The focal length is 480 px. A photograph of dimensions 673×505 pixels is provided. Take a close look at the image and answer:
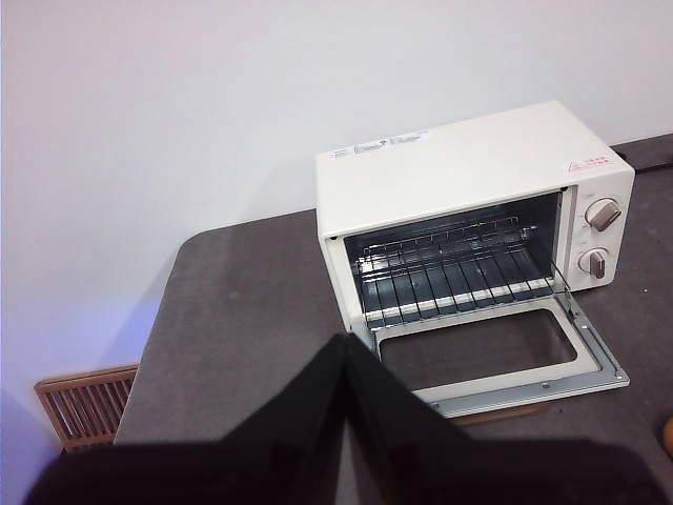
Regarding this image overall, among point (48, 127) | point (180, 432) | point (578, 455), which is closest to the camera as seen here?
point (578, 455)

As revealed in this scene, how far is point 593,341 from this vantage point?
556 millimetres

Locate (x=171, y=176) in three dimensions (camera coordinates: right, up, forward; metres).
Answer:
(-0.330, 0.147, 0.915)

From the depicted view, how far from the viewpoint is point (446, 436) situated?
7.8 cm

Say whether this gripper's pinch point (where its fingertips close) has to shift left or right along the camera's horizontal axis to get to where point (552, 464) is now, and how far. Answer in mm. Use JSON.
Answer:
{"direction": "right", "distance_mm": 22}

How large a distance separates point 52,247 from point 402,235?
2.385 feet

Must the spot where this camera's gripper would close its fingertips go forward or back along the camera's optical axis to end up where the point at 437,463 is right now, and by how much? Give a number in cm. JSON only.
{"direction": "back", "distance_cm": 7.0}

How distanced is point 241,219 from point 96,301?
0.40 meters

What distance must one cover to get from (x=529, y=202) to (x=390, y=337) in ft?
0.88

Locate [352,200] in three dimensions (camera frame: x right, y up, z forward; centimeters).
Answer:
(1.0, 6.5, 58.8)

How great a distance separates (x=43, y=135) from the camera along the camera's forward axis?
2.776 ft

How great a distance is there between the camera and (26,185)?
90.0cm

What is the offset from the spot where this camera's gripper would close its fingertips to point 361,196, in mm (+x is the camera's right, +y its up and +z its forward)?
(19, 100, 467)

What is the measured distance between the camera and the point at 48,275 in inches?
40.32

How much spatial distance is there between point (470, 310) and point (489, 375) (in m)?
0.08

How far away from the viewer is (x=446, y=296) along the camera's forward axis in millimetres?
664

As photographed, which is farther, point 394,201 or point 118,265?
point 118,265

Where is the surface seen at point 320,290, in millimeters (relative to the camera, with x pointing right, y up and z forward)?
(-40, -62, 786)

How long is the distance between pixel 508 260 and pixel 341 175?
0.908 feet

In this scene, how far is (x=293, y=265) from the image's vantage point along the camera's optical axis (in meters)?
0.85

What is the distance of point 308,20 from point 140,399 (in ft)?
2.07

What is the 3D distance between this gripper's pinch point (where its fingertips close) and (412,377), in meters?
0.52

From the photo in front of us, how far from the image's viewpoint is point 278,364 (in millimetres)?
682

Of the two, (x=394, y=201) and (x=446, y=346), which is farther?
(x=446, y=346)

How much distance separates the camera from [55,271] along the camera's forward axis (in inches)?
40.23

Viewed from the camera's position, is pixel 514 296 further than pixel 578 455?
Yes

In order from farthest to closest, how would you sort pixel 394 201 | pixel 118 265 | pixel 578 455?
pixel 118 265 > pixel 394 201 > pixel 578 455
